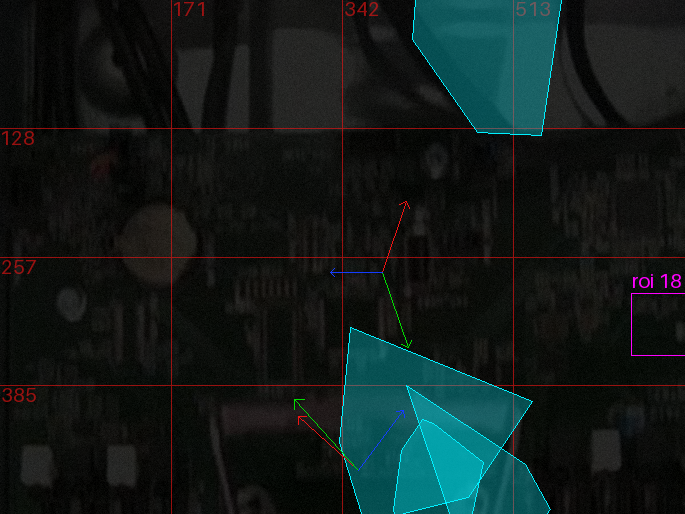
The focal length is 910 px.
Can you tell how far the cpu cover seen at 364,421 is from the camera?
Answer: 22.9 cm
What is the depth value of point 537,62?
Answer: 25.3 cm
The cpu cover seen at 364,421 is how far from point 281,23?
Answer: 11.2 cm
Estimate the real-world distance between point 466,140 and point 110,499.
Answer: 12.8 cm
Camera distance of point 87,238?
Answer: 23.5 cm
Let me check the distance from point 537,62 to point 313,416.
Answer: 11.4 cm
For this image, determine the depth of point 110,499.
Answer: 22.3 cm
